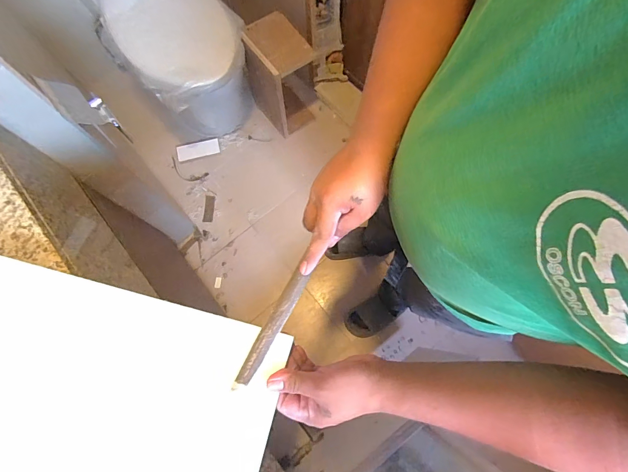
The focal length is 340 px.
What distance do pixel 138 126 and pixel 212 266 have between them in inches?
28.97

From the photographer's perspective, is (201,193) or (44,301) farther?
(201,193)

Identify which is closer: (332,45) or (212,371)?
(212,371)

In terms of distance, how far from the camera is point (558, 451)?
0.284 metres

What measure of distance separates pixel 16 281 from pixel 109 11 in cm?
110.8

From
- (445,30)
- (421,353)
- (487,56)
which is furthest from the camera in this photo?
(421,353)

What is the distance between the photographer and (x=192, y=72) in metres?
1.144

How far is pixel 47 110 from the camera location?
2.123ft

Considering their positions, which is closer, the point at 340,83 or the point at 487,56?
the point at 487,56

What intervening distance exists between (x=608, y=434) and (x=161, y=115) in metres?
1.694

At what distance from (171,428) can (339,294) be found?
928mm

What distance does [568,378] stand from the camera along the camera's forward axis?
320mm

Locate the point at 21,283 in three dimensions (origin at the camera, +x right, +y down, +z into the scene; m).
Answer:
(-0.357, 0.058, 0.417)

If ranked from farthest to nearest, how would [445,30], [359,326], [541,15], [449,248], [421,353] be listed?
[359,326], [421,353], [445,30], [449,248], [541,15]

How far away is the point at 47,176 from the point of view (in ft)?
2.128

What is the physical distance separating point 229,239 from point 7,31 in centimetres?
103.0

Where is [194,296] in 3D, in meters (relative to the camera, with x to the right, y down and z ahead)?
(-0.454, 0.229, 1.295)

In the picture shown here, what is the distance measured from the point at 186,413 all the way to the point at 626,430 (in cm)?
41.1

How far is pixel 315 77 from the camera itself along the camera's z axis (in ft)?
4.794

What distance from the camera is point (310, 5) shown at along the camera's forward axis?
1153 mm

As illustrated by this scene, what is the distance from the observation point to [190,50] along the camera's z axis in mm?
1153

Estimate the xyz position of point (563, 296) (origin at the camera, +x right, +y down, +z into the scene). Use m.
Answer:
(0.156, 0.038, 0.214)

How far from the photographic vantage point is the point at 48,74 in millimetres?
1317
